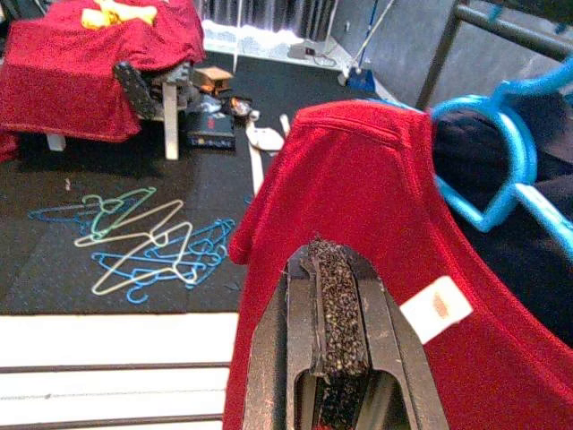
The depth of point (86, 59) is 115 centimeters.
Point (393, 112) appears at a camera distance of 24 centimeters.
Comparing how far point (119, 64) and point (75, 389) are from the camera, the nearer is point (75, 389).
